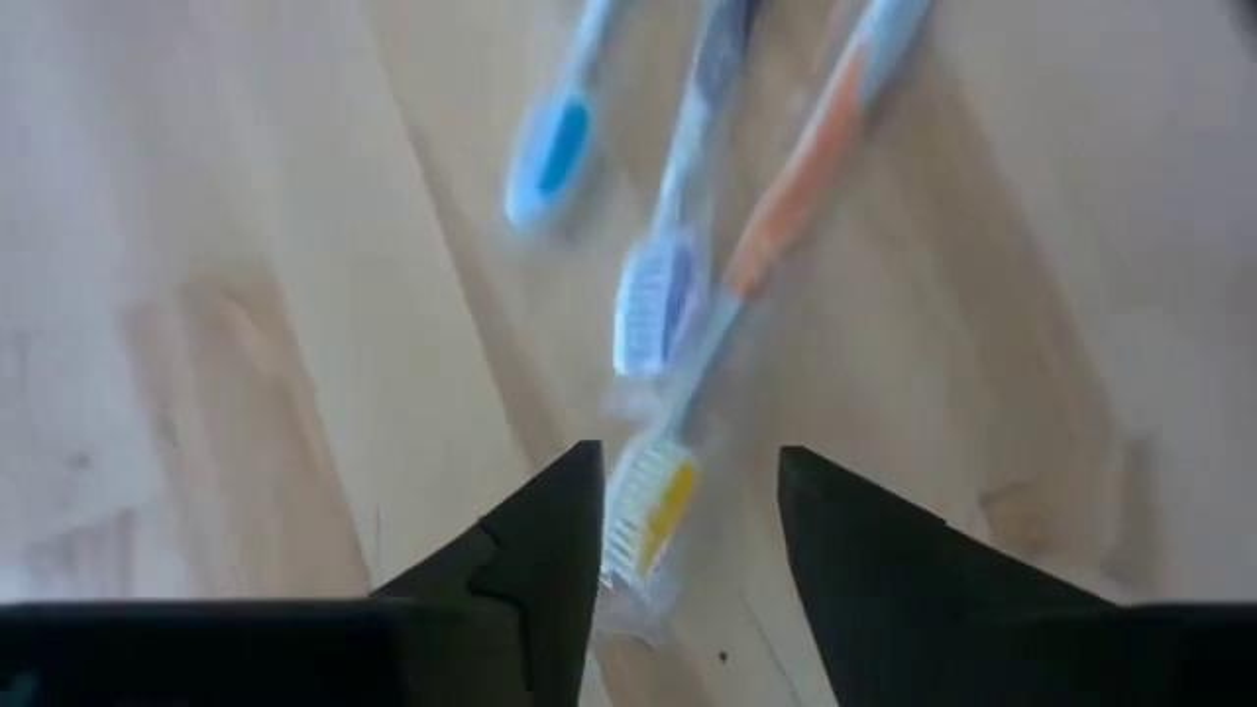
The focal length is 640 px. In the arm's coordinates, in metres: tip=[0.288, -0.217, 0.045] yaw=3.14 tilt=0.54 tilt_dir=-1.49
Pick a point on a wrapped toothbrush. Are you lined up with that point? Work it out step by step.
Wrapped toothbrush: at (649, 515)
Spot straight below the gripper: (686, 474)
Gap right in the picture: about -0.009 m
Gap up in the picture: about -0.010 m
Picture right, in the arm's axes = (cos(yaw), sin(yaw)) = (cos(3.14), sin(3.14)) = (-1.000, 0.002)
Picture up, in the arm's axes = (-sin(yaw), cos(yaw)) = (-0.002, -1.000)
Move = gap right * picture right + gap up * picture up = -0.009 * (-1.000, 0.002) + (-0.010) * (-0.002, -1.000) = (0.009, 0.010) m
Target = tip + move = (0.288, -0.217) + (0.009, 0.010) = (0.297, -0.207) m
Distance to move = sqrt(0.009^2 + 0.010^2) = 0.013 m
Lined up (within 0.02 m)? 0.013 < 0.02, so yes
